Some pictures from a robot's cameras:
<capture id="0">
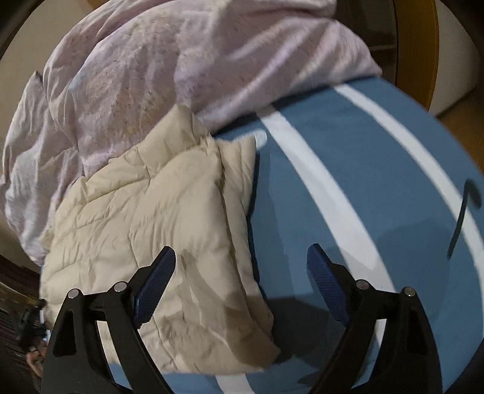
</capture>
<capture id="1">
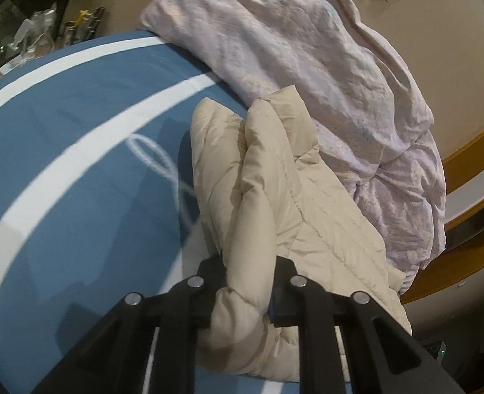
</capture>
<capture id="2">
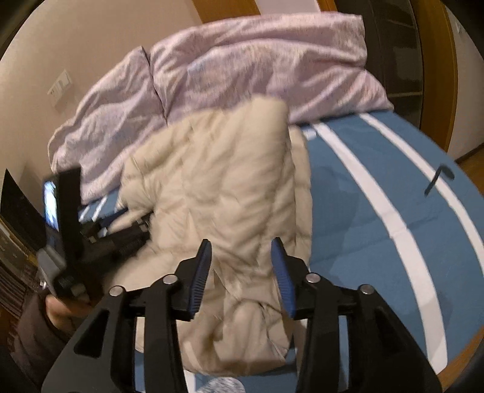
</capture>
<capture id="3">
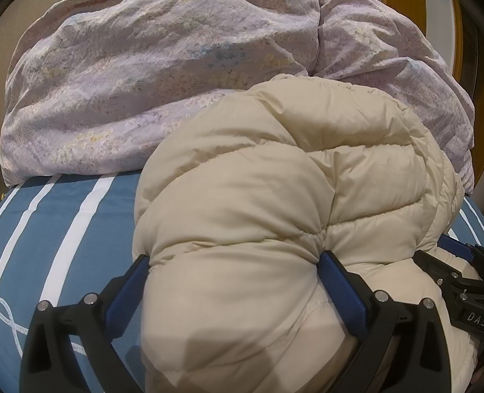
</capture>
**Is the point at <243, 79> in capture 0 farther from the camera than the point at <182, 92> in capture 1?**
No

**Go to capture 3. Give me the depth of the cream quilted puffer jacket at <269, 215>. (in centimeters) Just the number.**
8.5

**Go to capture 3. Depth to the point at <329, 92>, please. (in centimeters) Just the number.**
10.8

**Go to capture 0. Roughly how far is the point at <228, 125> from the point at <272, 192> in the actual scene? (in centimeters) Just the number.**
13.1

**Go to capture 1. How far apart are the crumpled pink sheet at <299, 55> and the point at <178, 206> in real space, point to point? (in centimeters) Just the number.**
33.0

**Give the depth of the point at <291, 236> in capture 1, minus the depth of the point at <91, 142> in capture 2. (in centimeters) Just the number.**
-24.8

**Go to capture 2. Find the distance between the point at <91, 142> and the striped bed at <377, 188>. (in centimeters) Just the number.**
69.9

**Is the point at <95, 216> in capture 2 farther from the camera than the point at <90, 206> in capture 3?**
Yes

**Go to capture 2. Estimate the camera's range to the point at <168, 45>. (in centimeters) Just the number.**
30.7

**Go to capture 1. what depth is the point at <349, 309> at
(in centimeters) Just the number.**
6.3

